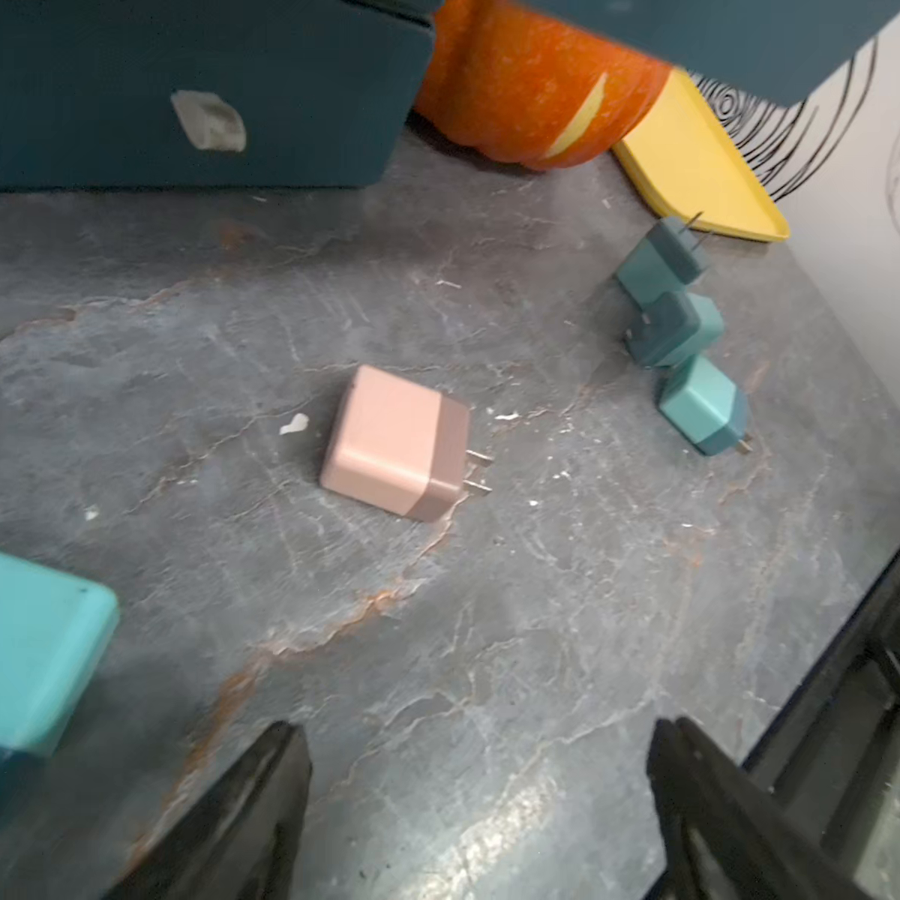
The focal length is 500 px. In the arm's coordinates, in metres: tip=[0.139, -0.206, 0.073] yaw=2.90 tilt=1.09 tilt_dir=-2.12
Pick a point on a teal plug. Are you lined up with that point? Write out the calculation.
Teal plug: pixel (705, 404)
Spot straight below the gripper: (356, 752)
Offset right in the picture ≈ 0.177 m
Offset up in the picture ≈ 0.166 m
Picture right, in the arm's axes = (cos(yaw), sin(yaw)) = (cos(2.90), sin(2.90)) = (-0.971, 0.239)
Picture up, in the arm's axes = (-sin(yaw), cos(yaw)) = (-0.239, -0.971)
Move = offset right · picture right + offset up · picture up = 0.177 · (-0.971, 0.239) + 0.166 · (-0.239, -0.971) = (-0.212, -0.119) m
Target = tip + move = (0.139, -0.206) + (-0.212, -0.119) = (-0.073, -0.325) m
Length of the move = √((-0.212)² + (-0.119)²) = 0.243 m
Lined up (within 0.02 m)? 0.243 ≥ 0.02, so no
